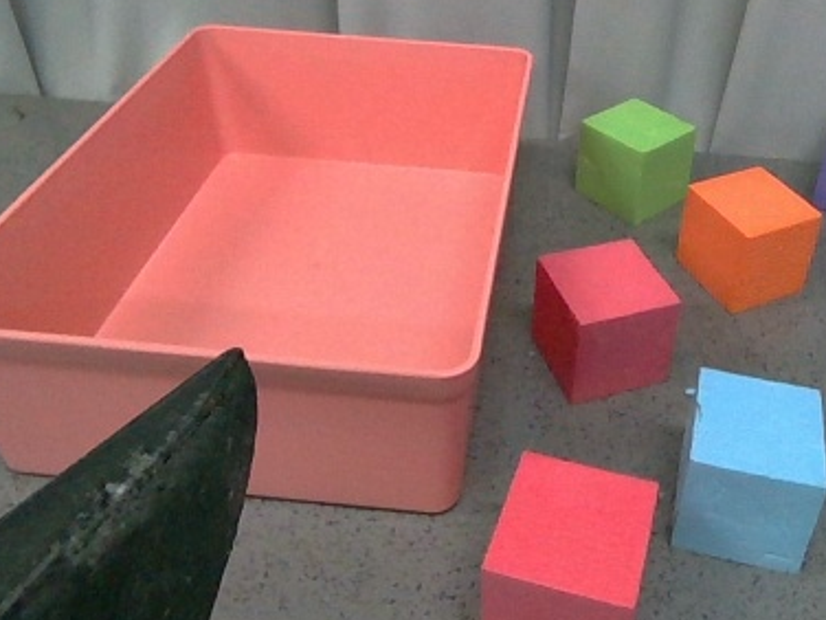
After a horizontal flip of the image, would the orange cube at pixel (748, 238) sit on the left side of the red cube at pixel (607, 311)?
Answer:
yes
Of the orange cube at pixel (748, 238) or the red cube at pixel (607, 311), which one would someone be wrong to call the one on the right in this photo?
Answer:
the red cube
